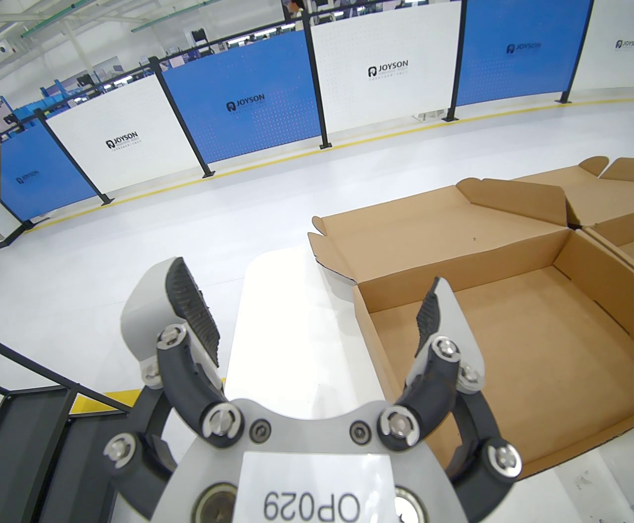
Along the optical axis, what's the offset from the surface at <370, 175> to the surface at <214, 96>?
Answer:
~1.0 feet
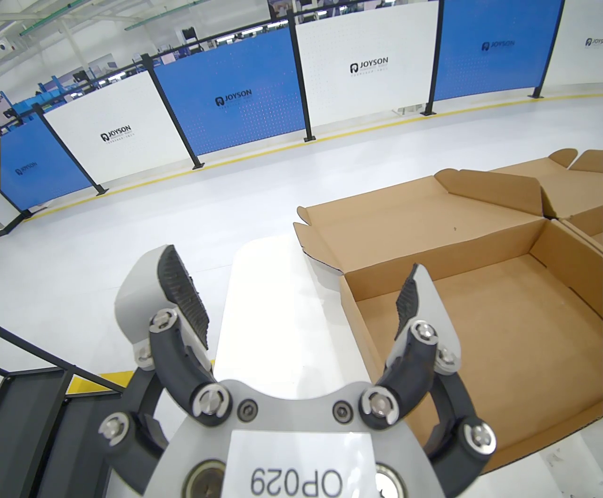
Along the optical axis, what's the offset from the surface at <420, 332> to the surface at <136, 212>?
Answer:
~6.8 feet
